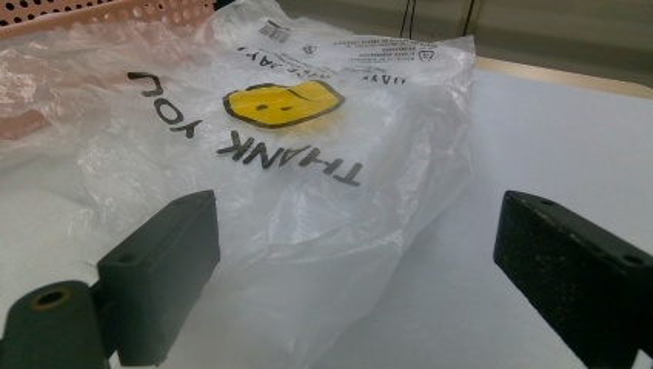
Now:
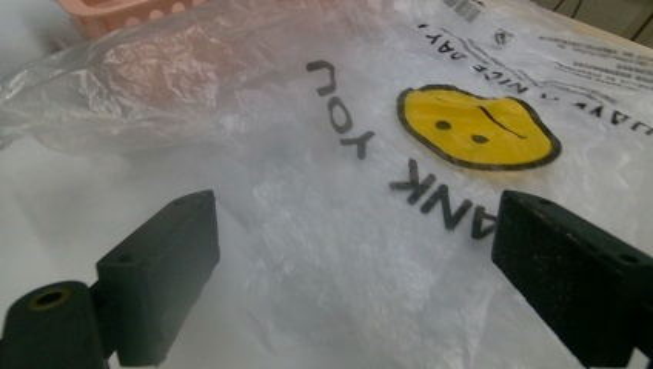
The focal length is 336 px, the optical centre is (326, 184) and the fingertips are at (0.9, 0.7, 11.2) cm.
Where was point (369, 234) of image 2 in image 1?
[199, 186]
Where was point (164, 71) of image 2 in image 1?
out of view
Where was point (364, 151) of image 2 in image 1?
[192, 132]
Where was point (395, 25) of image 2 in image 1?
[221, 52]
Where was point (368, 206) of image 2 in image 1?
[198, 168]
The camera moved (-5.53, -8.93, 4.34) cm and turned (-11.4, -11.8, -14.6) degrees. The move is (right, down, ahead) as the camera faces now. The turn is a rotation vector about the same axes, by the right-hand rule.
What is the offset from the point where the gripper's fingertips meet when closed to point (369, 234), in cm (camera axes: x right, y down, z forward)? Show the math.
In image 1: (199, 186)
Lens distortion: small
Corrected for the turn = (199, 186) rotated by (11.4, 11.8, 14.6) degrees = (282, 98)
Disparity in y = 98 - 234 = -136 px
Pixels from centre = 98 - 184 = -86 px
Depth = (focal length × move down - pixels from centre × move ahead) / disparity = (336 × (-8.93) - (-86) × 4.34) / (-136) = (-3000.48 - (-373.24)) / (-136) = -2627.24 / (-136) = 19.3 cm
Right of the camera = (x - centre x) × depth / focal length = (369 - 326) × 19.3 / 336 = 2.5 cm
Down from the camera = (y - centre y) × depth / focal length = (234 - 184) × 19.3 / 336 = 2.9 cm
Offset = (right, down, depth) - fingertips = (2.5, 2.9, 19.3) - (0.9, 0.7, 11.2) = (1.6, 2.2, 8.1) cm
Between the fingers? no
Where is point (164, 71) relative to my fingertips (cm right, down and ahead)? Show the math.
In image 1: out of view, so can't triangulate
Depth ≈ 24.1 cm
Right of the camera = (x - centre x) × depth / focal length = (164 - 326) × 24.1 / 336 = -11.6 cm
Down from the camera = (y - centre y) × depth / focal length = (71 - 184) × 24.1 / 336 = -8.1 cm
Offset = (right, down, depth) - fingertips = (-11.6, -8.1, 24.1) - (0.9, 0.7, 11.2) = (-12.5, -8.8, 12.9) cm
Between the fingers? no
